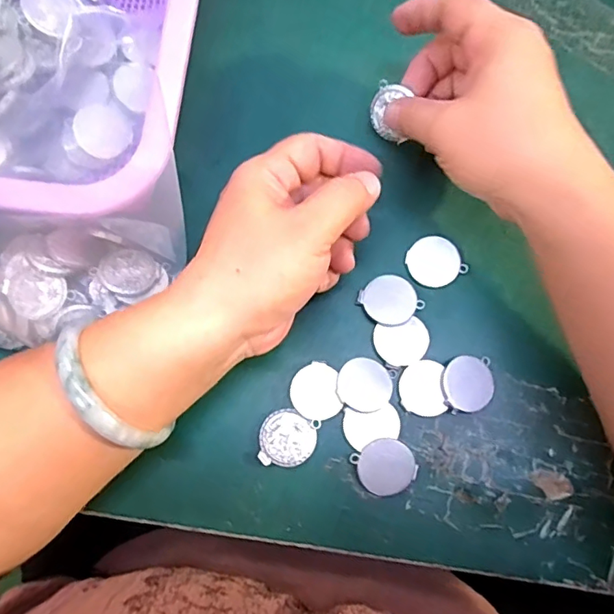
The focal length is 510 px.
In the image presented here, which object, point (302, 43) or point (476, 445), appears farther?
point (302, 43)

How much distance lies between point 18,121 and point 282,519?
0.24 m

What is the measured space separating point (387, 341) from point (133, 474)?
0.15 meters

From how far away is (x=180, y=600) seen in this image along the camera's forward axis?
20.0cm

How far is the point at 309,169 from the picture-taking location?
9.81 inches

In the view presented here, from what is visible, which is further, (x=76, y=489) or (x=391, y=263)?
(x=391, y=263)

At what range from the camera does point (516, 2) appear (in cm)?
32.8

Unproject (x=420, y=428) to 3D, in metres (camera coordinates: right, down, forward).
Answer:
(0.061, 0.065, 0.272)

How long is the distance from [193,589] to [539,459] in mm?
183

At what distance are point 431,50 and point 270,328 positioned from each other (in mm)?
174

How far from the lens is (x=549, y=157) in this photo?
207mm

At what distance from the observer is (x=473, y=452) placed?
0.27 metres

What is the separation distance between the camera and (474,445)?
270 mm

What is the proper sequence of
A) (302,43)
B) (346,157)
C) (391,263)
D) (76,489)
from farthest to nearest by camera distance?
(302,43)
(391,263)
(346,157)
(76,489)

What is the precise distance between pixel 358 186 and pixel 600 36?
219 millimetres

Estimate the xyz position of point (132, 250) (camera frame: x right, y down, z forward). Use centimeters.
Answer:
(-9.4, -3.1, 27.6)

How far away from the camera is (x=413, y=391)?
27.4cm

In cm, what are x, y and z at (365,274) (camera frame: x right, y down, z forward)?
(3.3, -1.8, 28.7)

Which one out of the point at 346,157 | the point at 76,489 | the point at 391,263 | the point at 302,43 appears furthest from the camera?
the point at 302,43

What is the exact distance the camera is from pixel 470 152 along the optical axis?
0.23m

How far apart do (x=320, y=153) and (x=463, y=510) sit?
0.645ft

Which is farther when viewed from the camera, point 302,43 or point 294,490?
point 302,43

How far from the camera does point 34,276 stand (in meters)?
0.27
